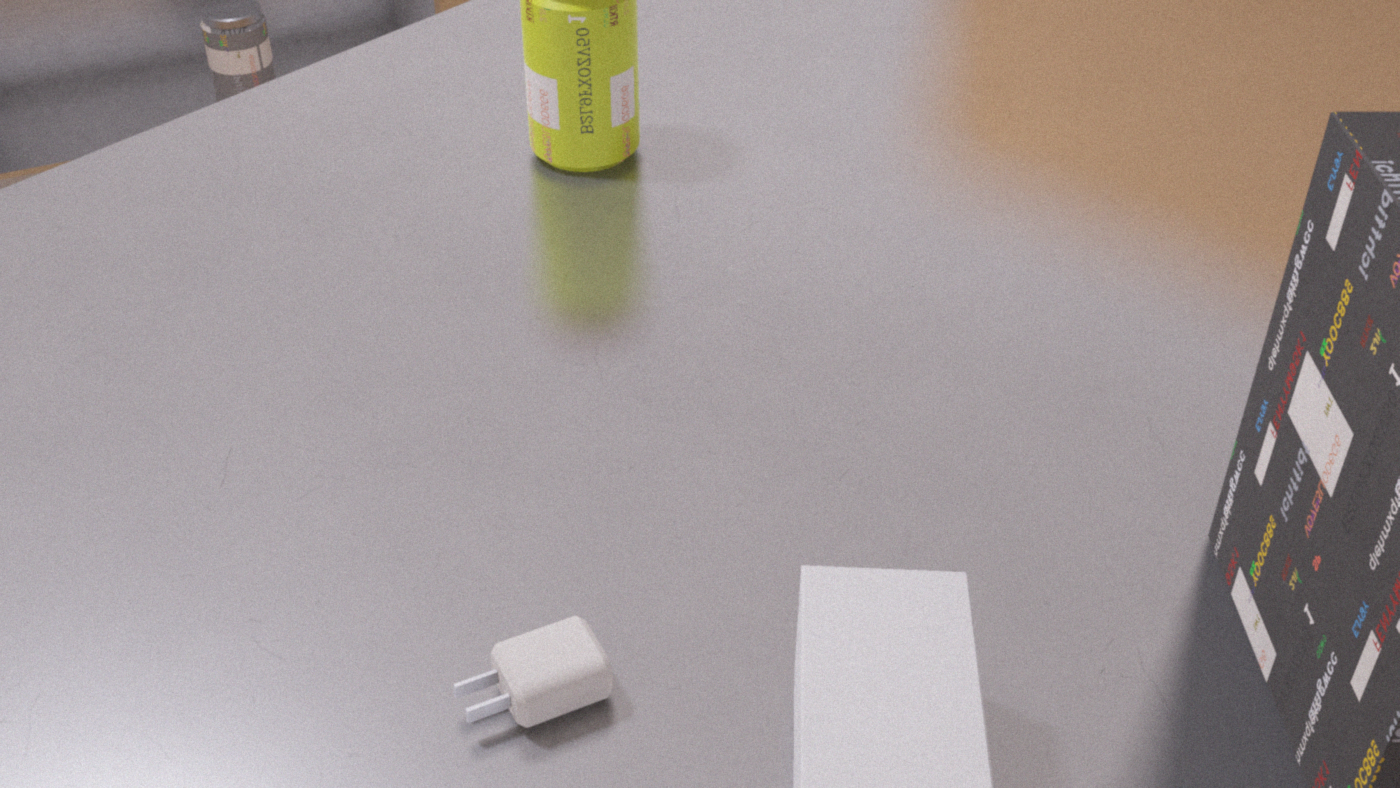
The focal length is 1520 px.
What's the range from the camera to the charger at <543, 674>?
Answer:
21.4 inches.
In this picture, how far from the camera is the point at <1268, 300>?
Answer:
30.4 inches.
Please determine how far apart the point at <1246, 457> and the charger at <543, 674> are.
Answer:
11.1 inches.
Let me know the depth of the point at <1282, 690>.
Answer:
21.9 inches.
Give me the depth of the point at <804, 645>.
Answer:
19.9 inches.
